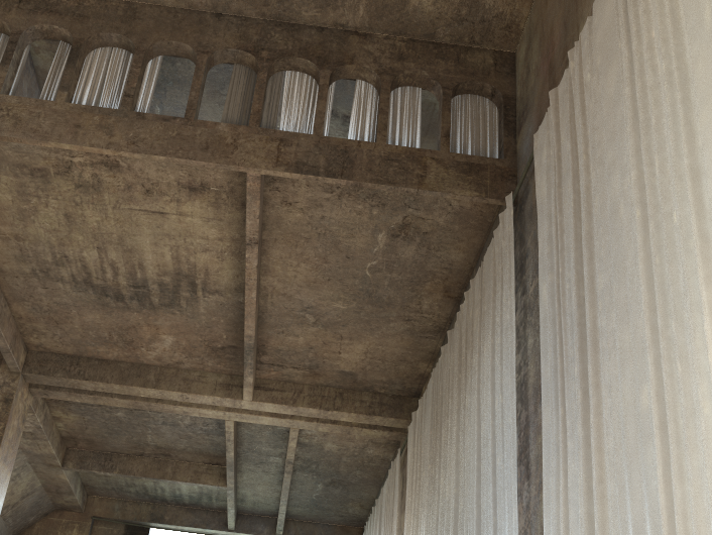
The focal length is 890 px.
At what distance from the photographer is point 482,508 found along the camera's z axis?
35.2 feet

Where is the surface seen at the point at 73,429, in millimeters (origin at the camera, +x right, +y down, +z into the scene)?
(-6970, 3968, 21272)

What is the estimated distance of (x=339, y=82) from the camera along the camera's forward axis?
1714cm

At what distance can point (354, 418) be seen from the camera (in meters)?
18.2

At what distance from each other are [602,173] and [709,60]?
6.40 ft

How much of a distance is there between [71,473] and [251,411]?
759cm

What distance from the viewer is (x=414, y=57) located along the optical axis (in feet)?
43.6

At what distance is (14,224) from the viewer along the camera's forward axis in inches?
561

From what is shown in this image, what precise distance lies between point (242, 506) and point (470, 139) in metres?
15.7

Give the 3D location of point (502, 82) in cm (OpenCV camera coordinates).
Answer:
(210, -263, 1320)

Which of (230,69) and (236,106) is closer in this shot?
(236,106)

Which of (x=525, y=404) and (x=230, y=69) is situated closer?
(x=525, y=404)

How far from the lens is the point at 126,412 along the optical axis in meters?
20.1

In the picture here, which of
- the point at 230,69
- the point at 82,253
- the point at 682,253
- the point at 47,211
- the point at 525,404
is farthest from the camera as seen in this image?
the point at 230,69

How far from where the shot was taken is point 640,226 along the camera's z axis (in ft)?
22.6

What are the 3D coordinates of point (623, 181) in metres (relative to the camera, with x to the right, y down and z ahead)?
(2.20, -0.70, 7.52)

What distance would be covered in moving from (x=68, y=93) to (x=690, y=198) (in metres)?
8.87

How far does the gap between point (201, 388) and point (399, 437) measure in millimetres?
4376

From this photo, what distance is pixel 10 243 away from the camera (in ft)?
48.3

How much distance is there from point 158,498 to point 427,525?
1318 cm

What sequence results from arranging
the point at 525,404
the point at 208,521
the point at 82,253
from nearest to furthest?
the point at 525,404
the point at 82,253
the point at 208,521

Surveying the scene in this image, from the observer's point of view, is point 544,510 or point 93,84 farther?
point 93,84

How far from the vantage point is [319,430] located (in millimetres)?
18817
